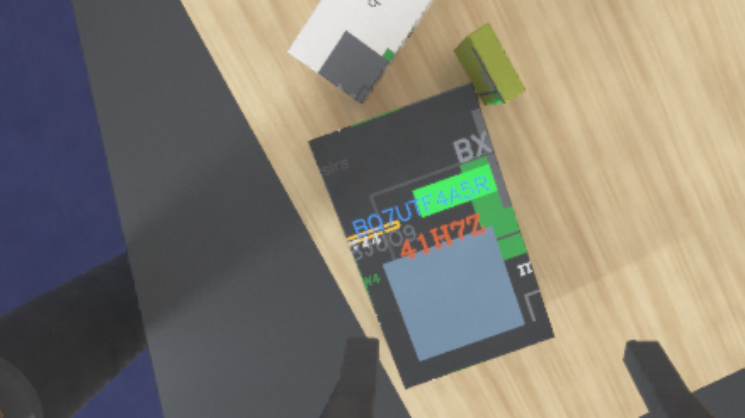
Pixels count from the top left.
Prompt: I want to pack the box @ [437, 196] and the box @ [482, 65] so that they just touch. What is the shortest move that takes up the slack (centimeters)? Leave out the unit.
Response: 0.6

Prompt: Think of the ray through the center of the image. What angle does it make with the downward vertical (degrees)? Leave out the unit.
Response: 10

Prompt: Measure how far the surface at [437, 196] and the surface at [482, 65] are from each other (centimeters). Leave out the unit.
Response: 7.2

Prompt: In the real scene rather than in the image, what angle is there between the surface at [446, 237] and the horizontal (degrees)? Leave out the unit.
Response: 0

